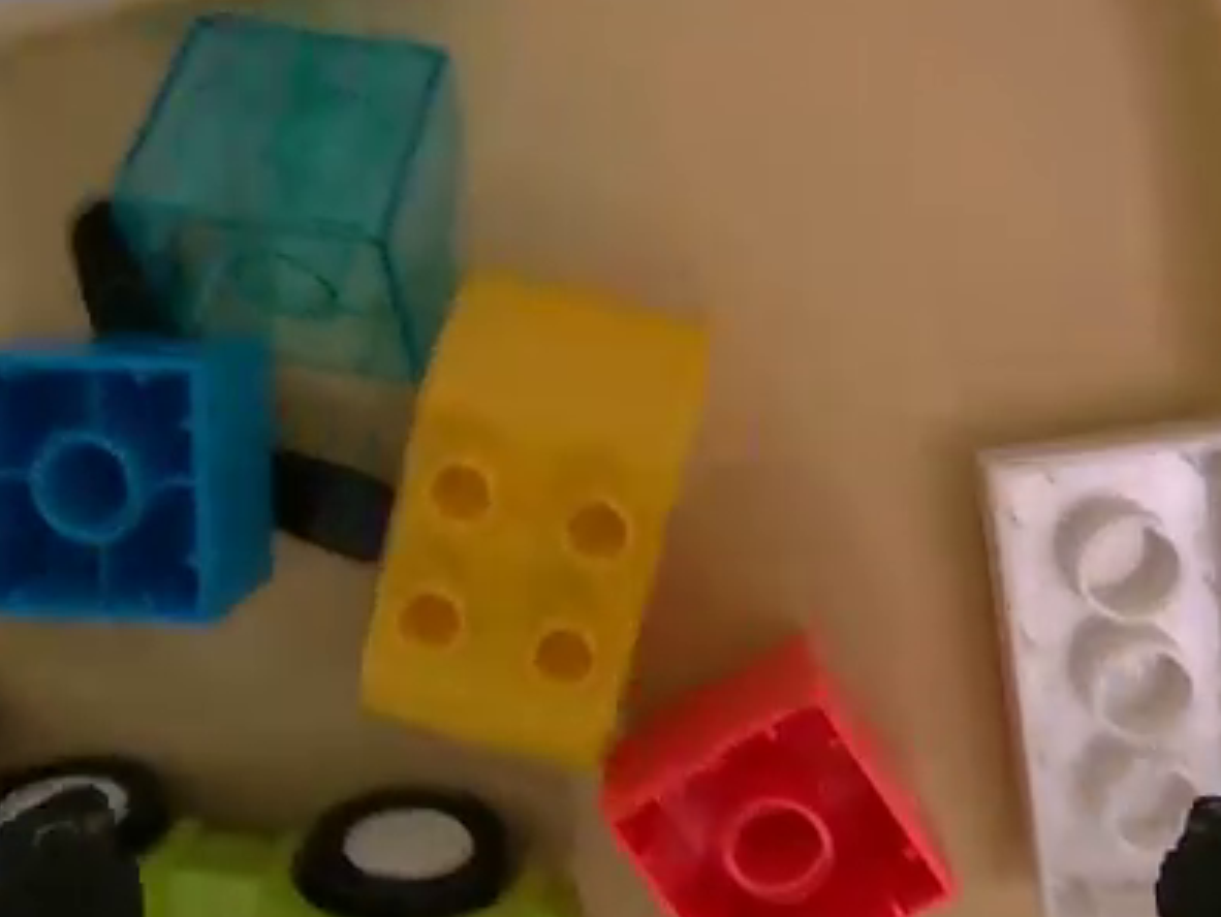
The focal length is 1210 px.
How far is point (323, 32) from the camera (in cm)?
15.2
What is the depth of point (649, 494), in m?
0.14
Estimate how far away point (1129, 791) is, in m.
0.15
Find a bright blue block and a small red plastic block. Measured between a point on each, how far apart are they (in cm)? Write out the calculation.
Bright blue block: at (113, 484), depth ≈ 14.6 cm
Small red plastic block: at (779, 816), depth ≈ 14.8 cm
Difference in the image plane ≈ 9.1 cm
Depth difference = 14.8 - 14.6 = 0.2 cm
Total distance = √(difference in the image plane² + depth difference²) = √(9.1² + 0.2²) = 9.1 cm
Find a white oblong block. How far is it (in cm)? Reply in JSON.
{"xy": [1135, 676], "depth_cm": 15.2}
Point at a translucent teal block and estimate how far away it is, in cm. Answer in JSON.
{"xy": [286, 184], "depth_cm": 13.7}
